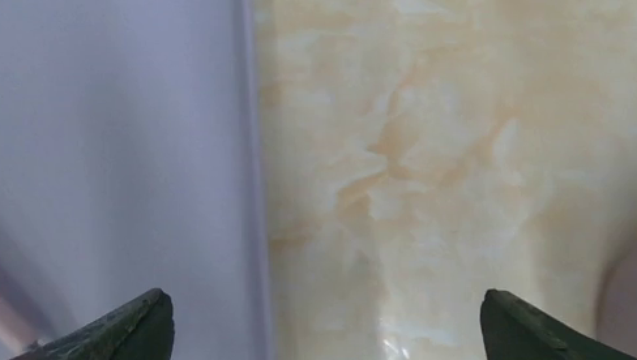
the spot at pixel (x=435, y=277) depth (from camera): 211 mm
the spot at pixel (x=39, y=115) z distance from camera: 195 mm
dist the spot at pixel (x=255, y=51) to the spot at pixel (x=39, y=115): 76 mm
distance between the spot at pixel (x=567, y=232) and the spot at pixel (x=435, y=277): 59 mm
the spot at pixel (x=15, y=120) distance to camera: 194 mm
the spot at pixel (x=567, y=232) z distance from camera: 221 mm
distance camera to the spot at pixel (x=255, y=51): 211 mm
